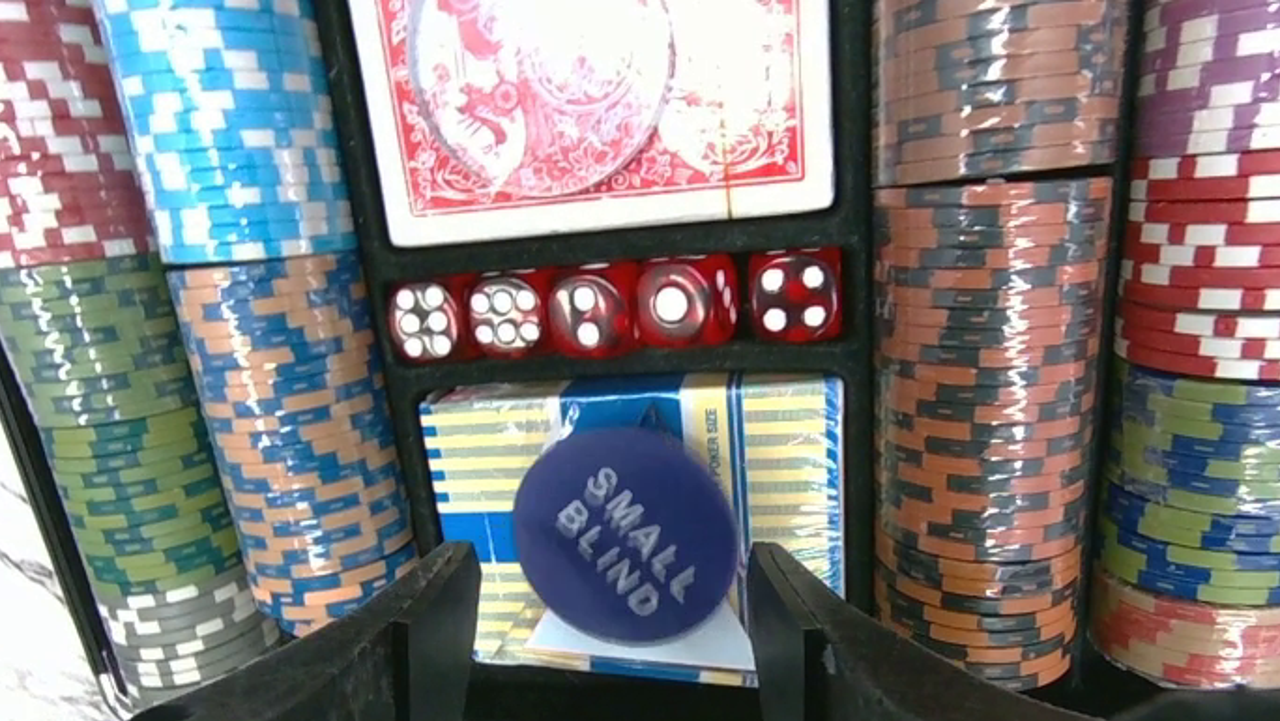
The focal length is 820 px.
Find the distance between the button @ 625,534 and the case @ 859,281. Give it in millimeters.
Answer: 68
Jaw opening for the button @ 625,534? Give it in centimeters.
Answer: 4.7
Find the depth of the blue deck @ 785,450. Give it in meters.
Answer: 0.166
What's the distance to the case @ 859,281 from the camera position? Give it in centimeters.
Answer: 15.6
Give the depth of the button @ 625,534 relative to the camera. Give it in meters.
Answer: 0.166
